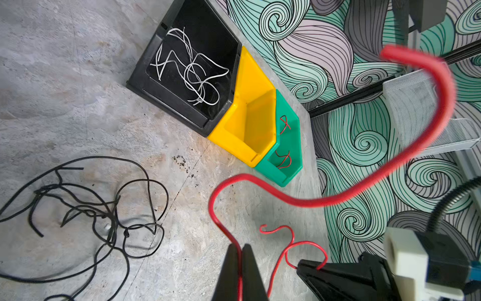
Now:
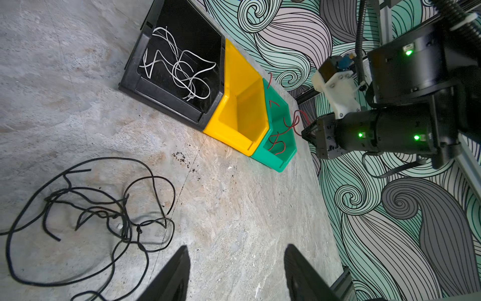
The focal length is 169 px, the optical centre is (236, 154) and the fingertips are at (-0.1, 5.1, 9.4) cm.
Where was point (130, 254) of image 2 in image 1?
[114, 257]
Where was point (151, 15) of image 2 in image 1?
[169, 15]
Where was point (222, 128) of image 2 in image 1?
[227, 136]
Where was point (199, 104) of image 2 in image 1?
[207, 109]
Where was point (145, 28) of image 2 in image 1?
[159, 29]
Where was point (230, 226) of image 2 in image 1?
[223, 238]
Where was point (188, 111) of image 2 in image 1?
[194, 116]
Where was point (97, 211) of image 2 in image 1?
[85, 210]
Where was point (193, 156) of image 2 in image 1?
[194, 161]
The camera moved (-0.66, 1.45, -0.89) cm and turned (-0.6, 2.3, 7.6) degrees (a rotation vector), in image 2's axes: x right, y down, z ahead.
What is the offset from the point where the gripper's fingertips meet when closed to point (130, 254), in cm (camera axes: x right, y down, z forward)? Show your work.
Same point in image 1: (114, 257)
Lens distortion: small
With the camera's turn undone = (114, 257) rotated by (0.6, -2.3, -7.6) degrees = (119, 273)
Shift in y = 273 - 254 = 19 px
Pixels from centre = 273 - 154 = 119 px
Depth = (focal length * move down - pixels from centre * move ahead) / shift = (169 * 1.45 - 119 * (-0.89)) / 19 = (245.05 - (-105.91)) / 19 = 350.96 / 19 = 18.5 cm
Right of the camera ~ -11.7 cm
Down from the camera ~ 10.2 cm
Offset = (right, down, depth) - fingertips = (-11.7, 10.2, 18.5) - (-0.1, 5.1, 9.4) = (-11.6, 5.1, 9.1) cm
Between the fingers? no
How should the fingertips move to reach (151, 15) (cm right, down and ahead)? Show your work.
Same point in image 1: (169, 15)
Lens distortion: small, but non-square pixels can throw off triangulation
Depth by eye ~ 20.2 cm
Right of the camera ~ -10.2 cm
Down from the camera ~ -15.6 cm
Offset = (right, down, depth) - fingertips = (-10.2, -15.6, 20.2) - (-0.1, 5.1, 9.4) = (-10.1, -20.7, 10.8) cm
Between the fingers? no
